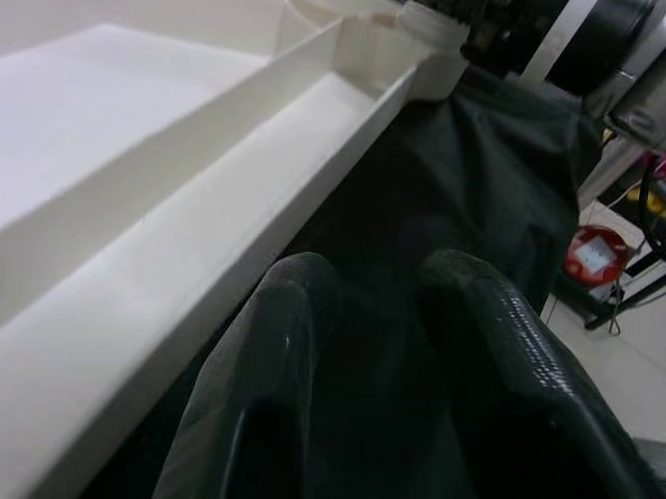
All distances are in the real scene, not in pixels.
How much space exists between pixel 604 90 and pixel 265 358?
191mm

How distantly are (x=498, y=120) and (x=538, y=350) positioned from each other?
0.909 feet

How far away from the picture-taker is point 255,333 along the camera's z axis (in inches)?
2.60

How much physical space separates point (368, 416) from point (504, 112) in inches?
10.29

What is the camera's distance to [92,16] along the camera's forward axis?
222 mm

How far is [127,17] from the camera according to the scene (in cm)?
22.9

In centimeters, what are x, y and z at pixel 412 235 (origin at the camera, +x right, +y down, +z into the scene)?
(3.7, -0.7, 20.6)

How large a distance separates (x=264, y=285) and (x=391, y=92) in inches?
6.23

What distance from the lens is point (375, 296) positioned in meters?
0.172

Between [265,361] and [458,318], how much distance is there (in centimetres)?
3.5

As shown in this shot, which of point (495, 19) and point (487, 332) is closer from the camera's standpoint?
point (487, 332)

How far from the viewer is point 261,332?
6.6cm

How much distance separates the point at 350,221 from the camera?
0.644 ft

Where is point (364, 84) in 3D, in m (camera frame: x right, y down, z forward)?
(0.018, -0.101, 0.261)

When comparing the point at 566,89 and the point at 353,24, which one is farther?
the point at 353,24

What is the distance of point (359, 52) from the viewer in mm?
253

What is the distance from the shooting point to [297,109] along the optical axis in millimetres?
219

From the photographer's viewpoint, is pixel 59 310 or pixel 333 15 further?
pixel 333 15

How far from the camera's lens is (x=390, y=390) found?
14.6 centimetres

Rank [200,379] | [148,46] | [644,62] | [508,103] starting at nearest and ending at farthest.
[200,379]
[644,62]
[148,46]
[508,103]

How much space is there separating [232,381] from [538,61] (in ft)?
0.607

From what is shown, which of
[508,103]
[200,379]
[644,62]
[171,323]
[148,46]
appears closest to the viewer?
[200,379]

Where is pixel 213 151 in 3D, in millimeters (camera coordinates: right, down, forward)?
(-51, -41, 179)
